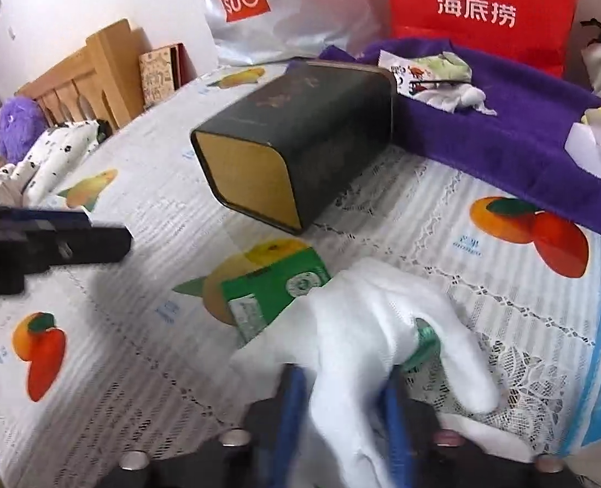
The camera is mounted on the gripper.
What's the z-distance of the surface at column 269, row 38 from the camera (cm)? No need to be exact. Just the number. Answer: 39
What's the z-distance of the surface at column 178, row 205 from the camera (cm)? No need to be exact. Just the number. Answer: 24
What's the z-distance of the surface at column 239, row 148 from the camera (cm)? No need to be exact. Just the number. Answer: 17
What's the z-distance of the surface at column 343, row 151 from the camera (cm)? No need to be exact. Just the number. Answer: 19
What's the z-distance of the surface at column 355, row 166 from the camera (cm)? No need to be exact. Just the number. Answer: 21
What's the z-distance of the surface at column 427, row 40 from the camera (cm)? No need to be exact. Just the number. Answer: 34
